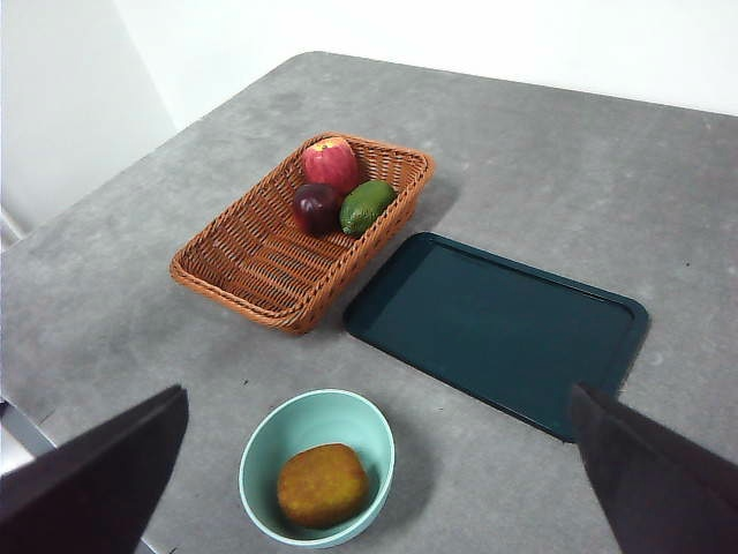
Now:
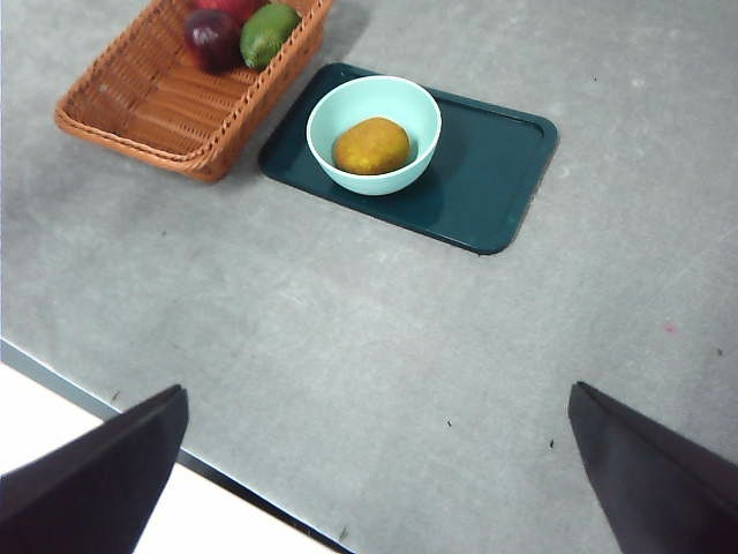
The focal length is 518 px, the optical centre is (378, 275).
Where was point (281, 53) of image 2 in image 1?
[376, 224]
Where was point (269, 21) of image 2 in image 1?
[368, 196]
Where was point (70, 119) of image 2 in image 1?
[183, 270]
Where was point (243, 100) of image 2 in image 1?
[337, 265]
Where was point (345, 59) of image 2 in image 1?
[433, 229]
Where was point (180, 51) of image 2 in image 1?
[287, 215]
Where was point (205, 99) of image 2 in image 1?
[303, 258]
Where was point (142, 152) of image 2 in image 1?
[239, 306]
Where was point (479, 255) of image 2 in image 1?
[563, 442]
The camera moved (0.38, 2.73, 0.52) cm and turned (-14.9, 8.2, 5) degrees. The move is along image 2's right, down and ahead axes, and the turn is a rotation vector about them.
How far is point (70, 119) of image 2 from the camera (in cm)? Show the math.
Match in image 1: (183, 270)
Lens distortion: small
Corrected for the turn = (183, 270) rotated by (14.9, -8.2, -5) degrees = (78, 149)
Parallax in y = 149 - 119 = 30 px
Pixels from centre = 149 - 275 = -126 px
Depth = (focal length * move down - pixels from centre * move ahead) / parallax = (518 * 2.73 - (-126) * 0.52) / 30 = (1414.14 - (-65.52)) / 30 = 1479.66 / 30 = 49.3 cm
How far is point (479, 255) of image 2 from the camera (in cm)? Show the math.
Match in image 1: (563, 442)
Lens distortion: small
Corrected for the turn = (563, 442) rotated by (14.9, -8.2, -5) degrees = (484, 286)
Parallax in y = 286 - 255 = 31 px
Pixels from centre = 286 - 275 = 11 px
Depth = (focal length * move down - pixels from centre * move ahead) / parallax = (518 * 2.73 - 11 * 0.52) / 31 = (1414.14 - 5.72) / 31 = 1408.42 / 31 = 45.4 cm
